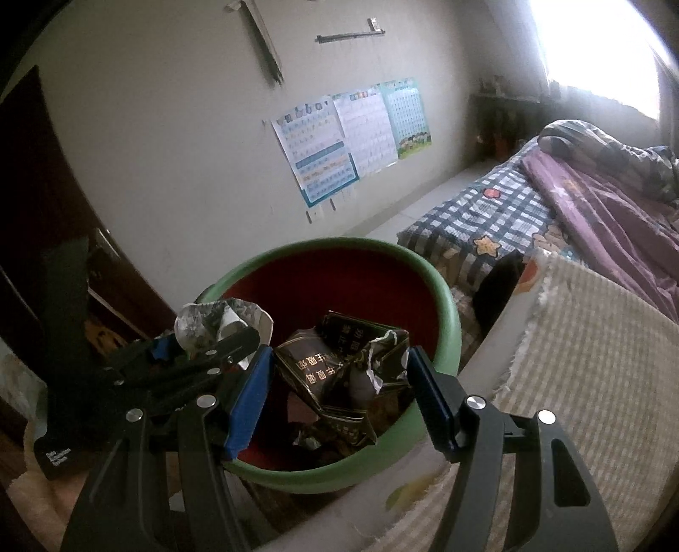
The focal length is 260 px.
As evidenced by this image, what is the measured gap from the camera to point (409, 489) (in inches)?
5.41

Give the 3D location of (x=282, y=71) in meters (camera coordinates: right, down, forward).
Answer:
(-0.301, -1.118, 0.993)

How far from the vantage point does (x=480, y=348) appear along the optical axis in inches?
7.86

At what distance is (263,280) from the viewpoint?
0.291 m

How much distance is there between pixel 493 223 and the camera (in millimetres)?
781

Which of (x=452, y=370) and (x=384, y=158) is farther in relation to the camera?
(x=384, y=158)

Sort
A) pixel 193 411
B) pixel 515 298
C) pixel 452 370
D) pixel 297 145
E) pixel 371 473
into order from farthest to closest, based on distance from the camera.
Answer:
pixel 297 145
pixel 515 298
pixel 452 370
pixel 371 473
pixel 193 411

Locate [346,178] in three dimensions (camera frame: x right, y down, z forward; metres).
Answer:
(0.042, -0.673, 1.538)

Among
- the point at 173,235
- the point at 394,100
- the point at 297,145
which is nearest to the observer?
the point at 173,235

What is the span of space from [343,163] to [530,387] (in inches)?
61.40

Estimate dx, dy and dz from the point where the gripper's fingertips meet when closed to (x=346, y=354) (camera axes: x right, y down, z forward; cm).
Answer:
(0.2, -0.3, -0.3)

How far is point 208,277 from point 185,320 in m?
1.285

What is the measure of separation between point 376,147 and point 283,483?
1775mm

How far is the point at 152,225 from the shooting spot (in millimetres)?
1006

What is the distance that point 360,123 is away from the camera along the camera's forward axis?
1.395 meters

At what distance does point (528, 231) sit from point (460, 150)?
1.747m

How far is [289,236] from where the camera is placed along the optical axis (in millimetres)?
1504

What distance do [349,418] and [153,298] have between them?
134.6cm

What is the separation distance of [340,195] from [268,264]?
139.5 cm

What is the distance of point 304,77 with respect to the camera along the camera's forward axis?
106.8 centimetres

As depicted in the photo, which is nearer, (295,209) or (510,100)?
(295,209)

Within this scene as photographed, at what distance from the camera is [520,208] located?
805 millimetres

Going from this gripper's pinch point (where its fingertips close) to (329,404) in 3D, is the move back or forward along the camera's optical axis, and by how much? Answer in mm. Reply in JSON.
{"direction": "back", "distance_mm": 25}

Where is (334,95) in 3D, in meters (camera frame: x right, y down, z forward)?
(-0.034, -1.101, 1.213)

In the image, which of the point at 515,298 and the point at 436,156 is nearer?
the point at 515,298

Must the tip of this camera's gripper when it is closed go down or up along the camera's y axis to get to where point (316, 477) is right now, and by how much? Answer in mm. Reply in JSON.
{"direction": "down", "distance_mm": 69}

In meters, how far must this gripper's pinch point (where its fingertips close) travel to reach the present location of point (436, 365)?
0.055
